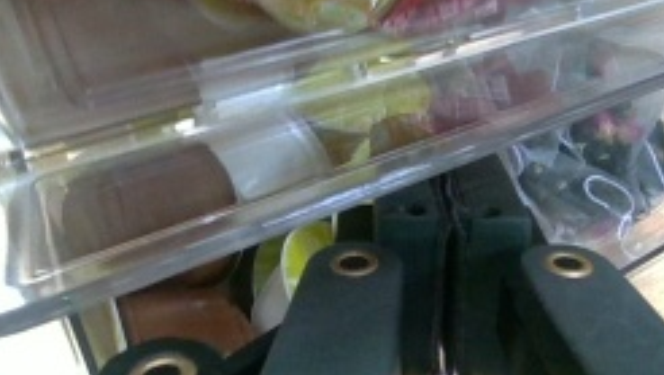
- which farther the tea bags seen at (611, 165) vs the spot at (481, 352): The tea bags seen at (611, 165).
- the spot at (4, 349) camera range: 23.0 centimeters.
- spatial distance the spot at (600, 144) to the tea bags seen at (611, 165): 1.0 centimeters.
